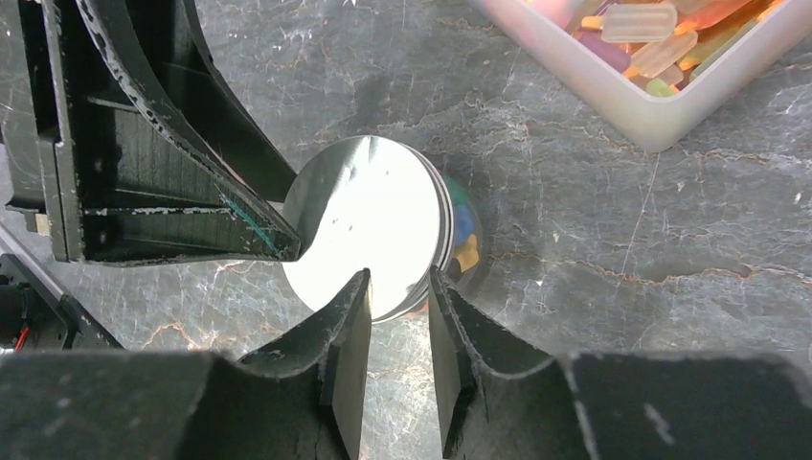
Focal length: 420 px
Q: How far is the round lid @ (362,203) from the end effector fingertips?
A: About 1.8 in.
